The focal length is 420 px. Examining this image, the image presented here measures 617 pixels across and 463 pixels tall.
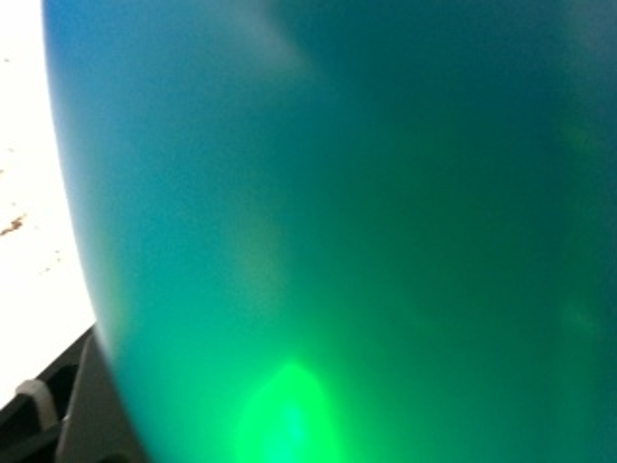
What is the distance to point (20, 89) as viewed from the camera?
0.249 meters

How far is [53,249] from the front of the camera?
199 millimetres

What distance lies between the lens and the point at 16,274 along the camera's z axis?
194 millimetres

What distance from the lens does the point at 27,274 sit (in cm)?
19.4

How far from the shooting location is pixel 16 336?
0.592ft

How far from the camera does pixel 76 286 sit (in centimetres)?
19.0

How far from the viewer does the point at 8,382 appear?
172mm

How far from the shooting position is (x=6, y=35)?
0.895 feet
